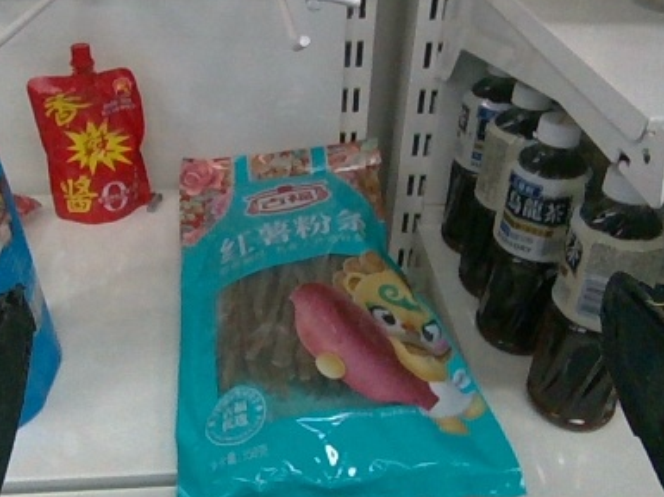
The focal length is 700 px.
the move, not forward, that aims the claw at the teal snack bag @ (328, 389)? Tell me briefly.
4.3 centimetres right and 27.4 centimetres down.

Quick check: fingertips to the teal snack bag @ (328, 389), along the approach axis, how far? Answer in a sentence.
It's 22.7 centimetres.

